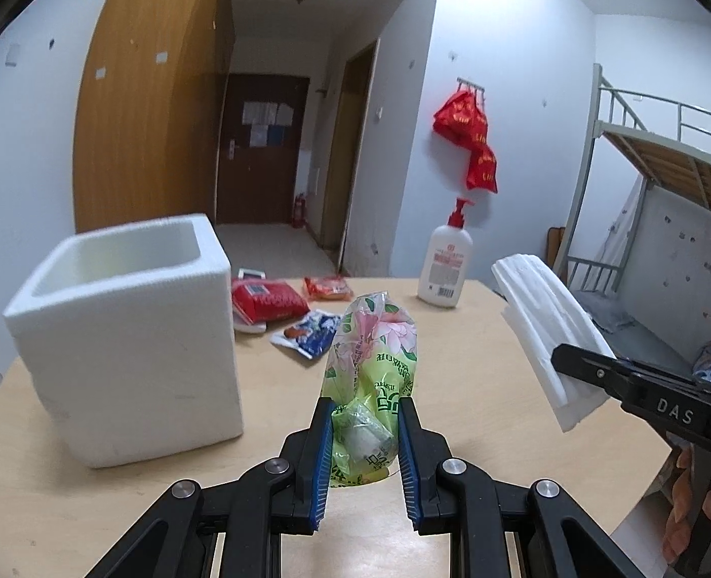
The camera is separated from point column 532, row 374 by 0.395 m.
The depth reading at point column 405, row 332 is 0.136 m.
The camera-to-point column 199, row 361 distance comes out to 0.196 m.
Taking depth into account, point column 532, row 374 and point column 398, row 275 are 1.480 m apart.
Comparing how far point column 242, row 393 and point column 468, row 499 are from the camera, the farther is point column 242, row 393.
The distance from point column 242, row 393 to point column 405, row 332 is 0.233 m.
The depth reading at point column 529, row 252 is 2.146 m.
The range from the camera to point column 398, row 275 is 1.861 m.
